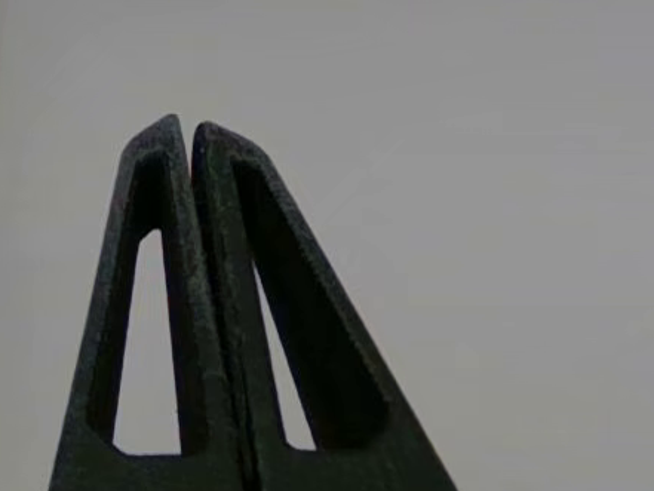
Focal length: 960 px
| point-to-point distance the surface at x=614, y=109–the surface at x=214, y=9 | 14.8 centimetres |
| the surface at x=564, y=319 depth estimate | 29.8 centimetres |
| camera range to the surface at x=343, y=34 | 35.3 centimetres |
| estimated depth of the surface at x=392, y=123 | 33.2 centimetres |
